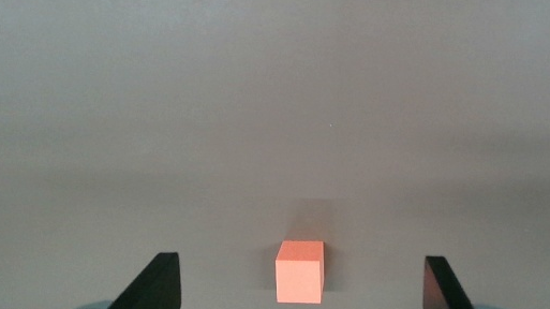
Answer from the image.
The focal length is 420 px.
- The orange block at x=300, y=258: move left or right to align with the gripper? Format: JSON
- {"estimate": "right"}
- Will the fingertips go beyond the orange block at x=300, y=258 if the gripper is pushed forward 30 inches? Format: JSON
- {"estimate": true}
